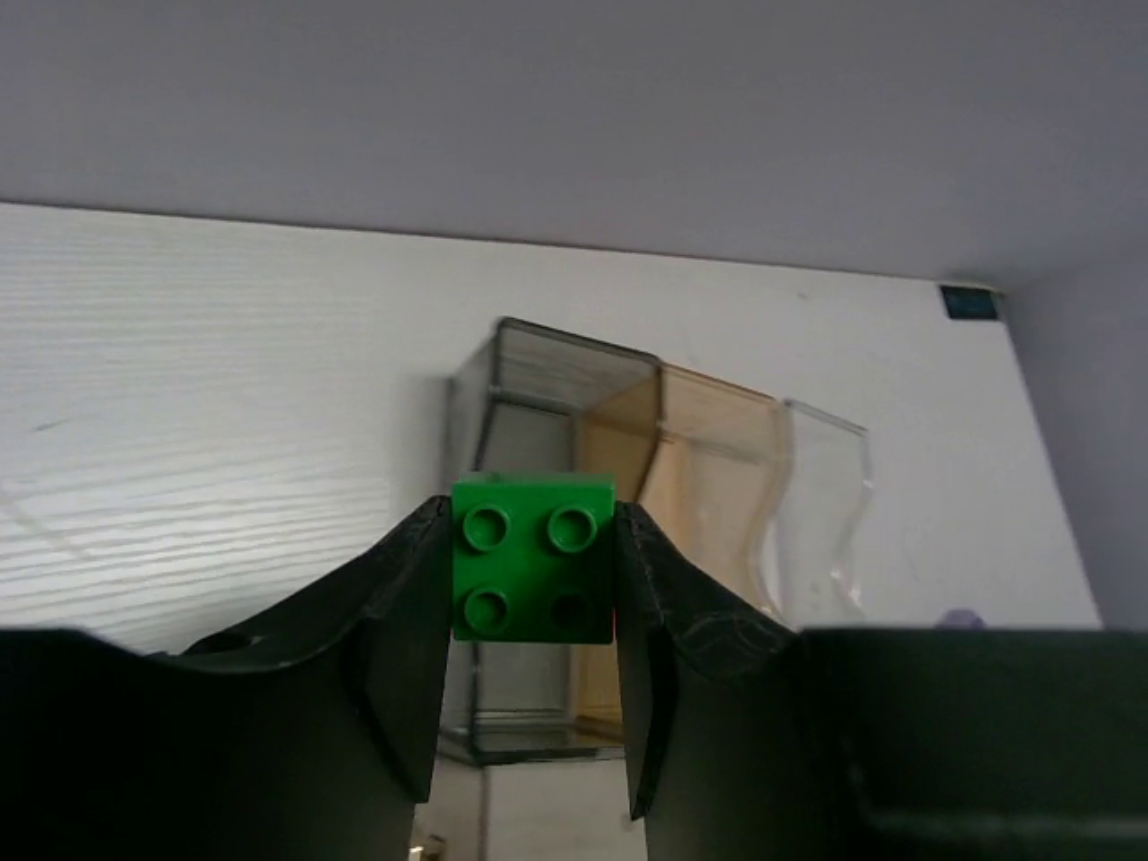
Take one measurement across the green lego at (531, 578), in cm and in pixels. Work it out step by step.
True size ~ 3.1 cm
Edges: (531, 640), (533, 477)
Size in pixels = sqrt((533 - 531)**2 + (640 - 477)**2) = 163 px
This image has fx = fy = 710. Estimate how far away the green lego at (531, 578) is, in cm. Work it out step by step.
Distance from the camera = focal length * true size / size in pixels = 710 * 3.1 / 163 = 13.5 cm
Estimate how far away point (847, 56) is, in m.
0.27
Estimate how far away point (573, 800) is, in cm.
31.1
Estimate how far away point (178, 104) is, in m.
0.22
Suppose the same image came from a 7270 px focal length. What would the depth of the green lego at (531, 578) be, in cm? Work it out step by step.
Distance from the camera = focal length * true size / size in pixels = 7270 * 3.1 / 163 = 138.3 cm
